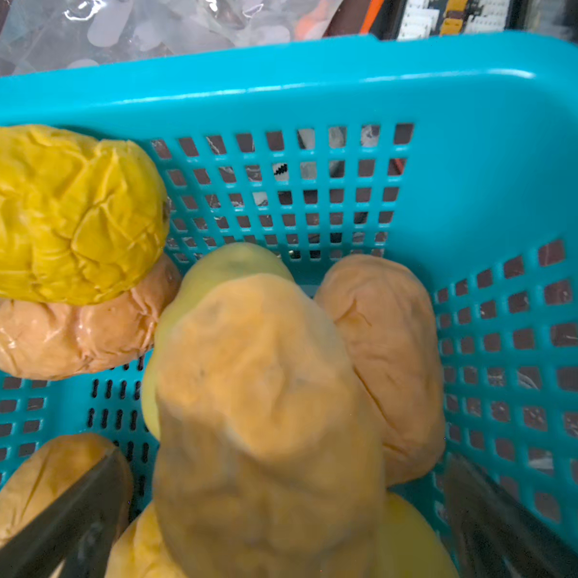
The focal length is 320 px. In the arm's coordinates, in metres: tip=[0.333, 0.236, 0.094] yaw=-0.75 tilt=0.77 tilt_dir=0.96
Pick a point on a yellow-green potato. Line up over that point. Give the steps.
Yellow-green potato: at (239, 259)
Spot straight below the gripper: (283, 470)
Error right in the picture ≈ -0.024 m
Error up in the picture ≈ 0.072 m
Picture right, in the arm's axes = (cos(yaw), sin(yaw)) = (cos(-0.75), sin(-0.75)) = (0.732, -0.682)
Picture up, in the arm's axes = (-sin(yaw), cos(yaw)) = (0.682, 0.732)
Move = error right × picture right + error up × picture up = -0.024 × (0.732, -0.682) + 0.072 × (0.682, 0.732) = (0.032, 0.069) m
Goal = tip + move = (0.333, 0.236) + (0.032, 0.069) = (0.365, 0.305) m
Distance to move = √(0.032² + 0.069²) = 0.076 m
Lined up to begin with (within 0.02 m)? 0.076 ≥ 0.02, so no
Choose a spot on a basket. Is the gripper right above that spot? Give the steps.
Basket: at (493, 175)
Spot straight below the gripper: (283, 470)
Error right in the picture ≈ 0.068 m
Error up in the picture ≈ 0.082 m
Picture right, in the arm's axes = (cos(yaw), sin(yaw)) = (cos(-0.75), sin(-0.75)) = (0.732, -0.682)
Picture up, in the arm's axes = (-sin(yaw), cos(yaw)) = (0.682, 0.732)
Move = error right × picture right + error up × picture up = 0.068 × (0.732, -0.682) + 0.082 × (0.682, 0.732) = (0.106, 0.014) m
Goal = tip + move = (0.333, 0.236) + (0.106, 0.014) = (0.439, 0.250) m
Distance to move = √(0.106² + 0.014²) = 0.107 m
Lined up (within 0.02 m)? 0.107 ≥ 0.02, so no
